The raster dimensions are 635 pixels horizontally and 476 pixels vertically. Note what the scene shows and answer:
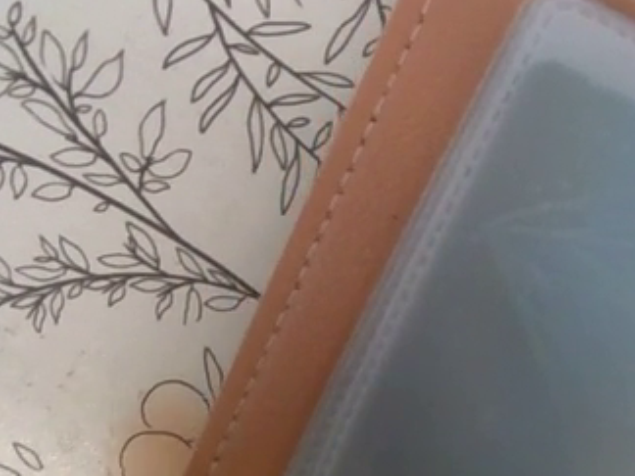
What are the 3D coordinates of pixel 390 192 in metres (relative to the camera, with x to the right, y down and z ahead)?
(0.009, -0.005, 0.093)

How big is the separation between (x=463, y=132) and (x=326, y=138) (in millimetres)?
16

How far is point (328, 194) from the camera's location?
93 mm

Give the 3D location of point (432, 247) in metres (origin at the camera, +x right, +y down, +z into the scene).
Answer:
(0.014, 0.001, 0.090)

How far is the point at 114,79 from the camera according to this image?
9.5 centimetres

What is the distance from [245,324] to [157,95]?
0.029 m

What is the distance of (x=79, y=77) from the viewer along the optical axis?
0.311ft

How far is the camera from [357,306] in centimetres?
9.4

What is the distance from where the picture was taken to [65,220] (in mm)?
96

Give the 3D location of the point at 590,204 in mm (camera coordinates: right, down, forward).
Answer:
(32, -4, 88)

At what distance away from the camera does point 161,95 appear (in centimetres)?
9.4

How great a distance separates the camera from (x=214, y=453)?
96mm

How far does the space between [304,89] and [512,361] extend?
40mm

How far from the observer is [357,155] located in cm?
9.3

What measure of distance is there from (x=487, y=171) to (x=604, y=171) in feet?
0.045

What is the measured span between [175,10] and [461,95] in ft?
0.112

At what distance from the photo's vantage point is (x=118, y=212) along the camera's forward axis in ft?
0.314
